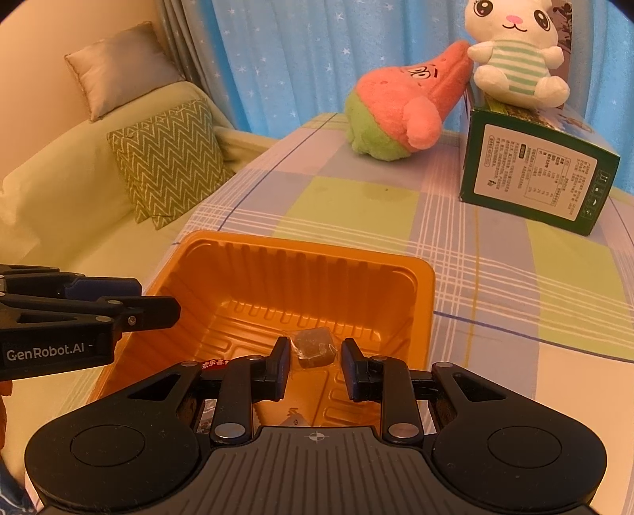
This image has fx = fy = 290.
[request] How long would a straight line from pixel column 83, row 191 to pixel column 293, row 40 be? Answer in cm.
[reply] 91.0 centimetres.
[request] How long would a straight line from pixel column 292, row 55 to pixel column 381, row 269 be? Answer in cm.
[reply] 91.2 centimetres.
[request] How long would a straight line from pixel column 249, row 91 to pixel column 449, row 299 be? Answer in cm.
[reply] 113.9 centimetres.
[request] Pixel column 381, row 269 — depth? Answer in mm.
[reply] 212 millimetres.
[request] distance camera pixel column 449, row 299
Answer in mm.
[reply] 255 millimetres.
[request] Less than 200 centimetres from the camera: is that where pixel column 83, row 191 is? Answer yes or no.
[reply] Yes.
